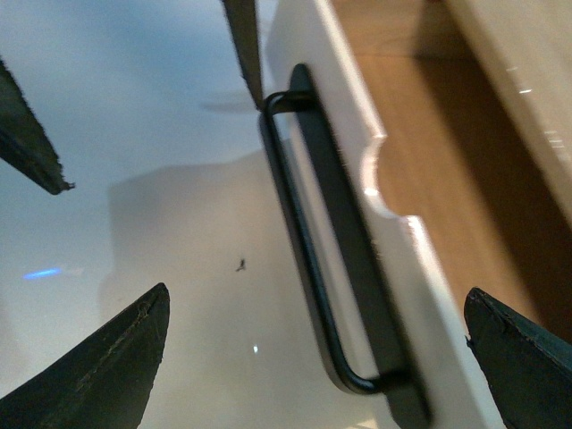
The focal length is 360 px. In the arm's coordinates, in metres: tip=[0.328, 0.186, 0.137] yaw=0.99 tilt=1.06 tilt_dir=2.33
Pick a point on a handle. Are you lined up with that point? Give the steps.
Handle: pixel (308, 259)
Going straight down, the gripper lands at: (187, 367)
Error right in the picture ≈ 0.024 m
Error up in the picture ≈ 0.035 m
Picture right, in the arm's axes = (cos(yaw), sin(yaw)) = (cos(0.99), sin(0.99)) = (0.549, 0.836)
Picture up, in the arm's axes = (-sin(yaw), cos(yaw)) = (-0.836, 0.549)
Move = error right · picture right + error up · picture up = 0.024 · (0.549, 0.836) + 0.035 · (-0.836, 0.549) = (-0.016, 0.039) m
New position = tip + move = (0.328, 0.186) + (-0.016, 0.039) = (0.312, 0.225) m
Length of the move = √((-0.016)² + 0.039²) = 0.042 m
Lined up (within 0.02 m)? 0.042 ≥ 0.02, so no
